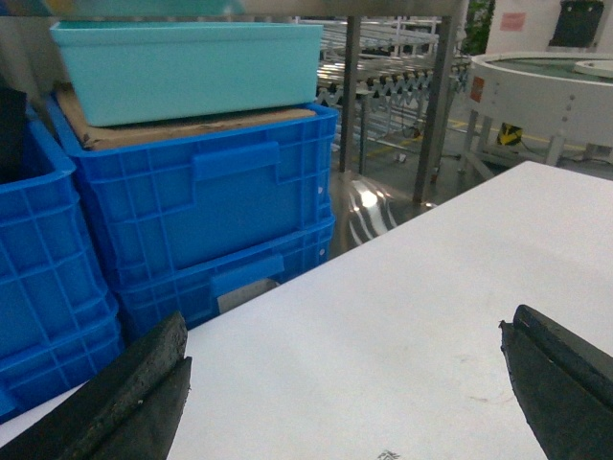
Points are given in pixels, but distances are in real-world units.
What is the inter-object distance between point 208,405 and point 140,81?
35.2 centimetres

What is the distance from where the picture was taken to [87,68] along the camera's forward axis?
0.40m

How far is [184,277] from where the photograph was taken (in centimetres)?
46.5

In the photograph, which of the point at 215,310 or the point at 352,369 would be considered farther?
the point at 215,310

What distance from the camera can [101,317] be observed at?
38.5cm

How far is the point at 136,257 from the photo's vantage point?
0.42 metres

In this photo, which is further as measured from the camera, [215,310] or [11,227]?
[215,310]

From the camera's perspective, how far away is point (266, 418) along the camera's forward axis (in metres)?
0.35

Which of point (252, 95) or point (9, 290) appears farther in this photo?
point (252, 95)

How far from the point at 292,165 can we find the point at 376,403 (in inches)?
11.75

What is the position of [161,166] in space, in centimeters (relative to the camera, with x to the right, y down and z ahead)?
(-15.8, -7.6, 39.7)

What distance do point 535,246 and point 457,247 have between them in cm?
13.0

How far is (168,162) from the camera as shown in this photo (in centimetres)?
39.9

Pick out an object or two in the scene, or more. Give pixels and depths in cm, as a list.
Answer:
- pale teal box [183, 67]: 44.3 cm

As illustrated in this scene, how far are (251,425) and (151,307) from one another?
0.20 metres

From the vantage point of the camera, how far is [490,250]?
608 mm

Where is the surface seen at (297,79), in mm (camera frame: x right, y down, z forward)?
(-24, -219, 525)

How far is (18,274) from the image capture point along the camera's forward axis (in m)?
0.32
